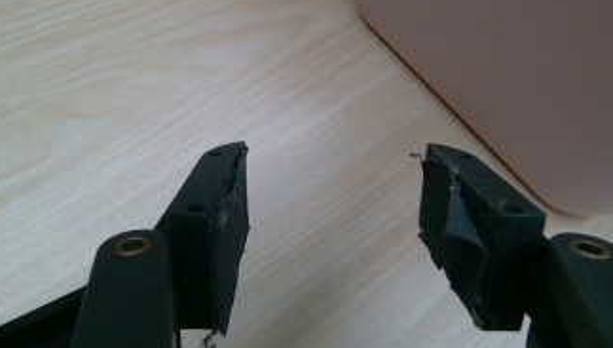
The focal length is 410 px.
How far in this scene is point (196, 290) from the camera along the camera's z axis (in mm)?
75

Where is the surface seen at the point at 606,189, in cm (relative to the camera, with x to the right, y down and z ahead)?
(10.0, 0.5, 13.8)

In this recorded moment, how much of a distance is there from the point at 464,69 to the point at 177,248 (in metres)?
0.13

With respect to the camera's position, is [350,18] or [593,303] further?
[350,18]

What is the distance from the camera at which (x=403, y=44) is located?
17.7 centimetres

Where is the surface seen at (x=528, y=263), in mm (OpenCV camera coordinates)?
(40, 16, 75)

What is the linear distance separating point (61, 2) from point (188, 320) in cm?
17.7

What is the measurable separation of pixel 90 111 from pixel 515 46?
0.16 m

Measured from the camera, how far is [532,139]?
5.89 inches

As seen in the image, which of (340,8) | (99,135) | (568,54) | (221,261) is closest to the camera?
(221,261)

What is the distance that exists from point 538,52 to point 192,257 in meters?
0.12

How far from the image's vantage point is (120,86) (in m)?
0.17

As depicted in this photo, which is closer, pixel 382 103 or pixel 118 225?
pixel 118 225

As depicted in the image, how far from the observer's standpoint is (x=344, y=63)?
18.6 cm

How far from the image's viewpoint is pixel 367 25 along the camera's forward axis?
0.20 meters

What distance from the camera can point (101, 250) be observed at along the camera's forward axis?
68mm

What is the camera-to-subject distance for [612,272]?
2.51 inches

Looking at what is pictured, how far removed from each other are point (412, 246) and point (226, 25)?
12.9 cm

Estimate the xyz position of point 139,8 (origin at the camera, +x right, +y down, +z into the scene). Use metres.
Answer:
(-0.079, -0.078, 0.189)

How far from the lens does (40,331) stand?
0.06m

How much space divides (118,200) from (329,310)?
0.08 m

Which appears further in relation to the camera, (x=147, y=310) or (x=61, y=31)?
(x=61, y=31)

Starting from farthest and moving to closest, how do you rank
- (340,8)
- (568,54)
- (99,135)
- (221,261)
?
(340,8)
(99,135)
(568,54)
(221,261)
